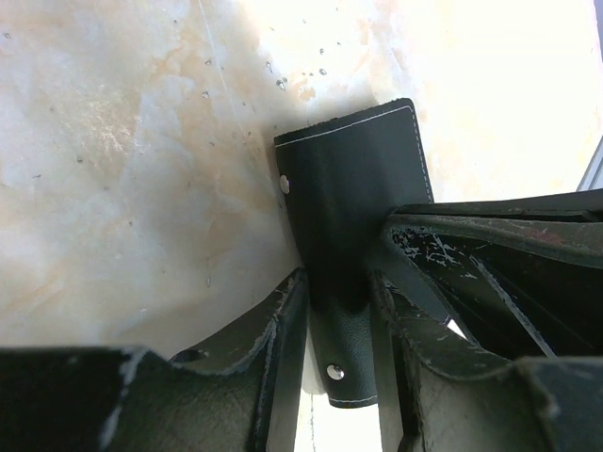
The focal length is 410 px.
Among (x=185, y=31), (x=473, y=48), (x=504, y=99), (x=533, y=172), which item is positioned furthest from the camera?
(x=533, y=172)

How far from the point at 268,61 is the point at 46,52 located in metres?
0.07

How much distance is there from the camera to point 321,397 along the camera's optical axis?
16.7cm

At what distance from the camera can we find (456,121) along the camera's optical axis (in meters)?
0.22

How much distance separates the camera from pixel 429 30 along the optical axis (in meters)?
0.20

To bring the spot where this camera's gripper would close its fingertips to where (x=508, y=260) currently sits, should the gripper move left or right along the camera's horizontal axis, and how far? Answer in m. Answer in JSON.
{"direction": "right", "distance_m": 0.049}

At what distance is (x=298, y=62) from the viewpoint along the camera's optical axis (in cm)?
14.9

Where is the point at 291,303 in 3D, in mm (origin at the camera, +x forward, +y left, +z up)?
(111, 2, -21)

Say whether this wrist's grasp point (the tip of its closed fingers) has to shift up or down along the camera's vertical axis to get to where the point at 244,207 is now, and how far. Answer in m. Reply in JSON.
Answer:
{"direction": "up", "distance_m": 0.025}

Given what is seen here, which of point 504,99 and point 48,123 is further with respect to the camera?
point 504,99

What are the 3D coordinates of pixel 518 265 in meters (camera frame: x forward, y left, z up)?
(0.114, -0.063, -0.011)

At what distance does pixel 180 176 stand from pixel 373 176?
0.07 metres

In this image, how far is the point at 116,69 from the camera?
0.370ft

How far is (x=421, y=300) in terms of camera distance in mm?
168

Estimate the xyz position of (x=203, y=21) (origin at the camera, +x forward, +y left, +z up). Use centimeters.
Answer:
(12.6, 3.0, 6.2)

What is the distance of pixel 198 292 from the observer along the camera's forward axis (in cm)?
13.1

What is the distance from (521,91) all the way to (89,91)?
0.26 meters

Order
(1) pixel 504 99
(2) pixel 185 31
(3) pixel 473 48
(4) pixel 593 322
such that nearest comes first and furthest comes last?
(4) pixel 593 322
(2) pixel 185 31
(3) pixel 473 48
(1) pixel 504 99

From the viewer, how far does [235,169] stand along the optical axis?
13.6 centimetres

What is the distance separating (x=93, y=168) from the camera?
0.363 ft

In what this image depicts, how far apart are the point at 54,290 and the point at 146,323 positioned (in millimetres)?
26

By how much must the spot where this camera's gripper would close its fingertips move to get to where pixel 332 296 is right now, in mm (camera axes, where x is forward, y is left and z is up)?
(0, 1, -6)

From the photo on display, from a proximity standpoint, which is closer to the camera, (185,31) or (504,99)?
(185,31)

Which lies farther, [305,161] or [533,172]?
[533,172]

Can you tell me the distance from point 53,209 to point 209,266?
0.04 m

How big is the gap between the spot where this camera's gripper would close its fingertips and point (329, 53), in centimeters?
8.7
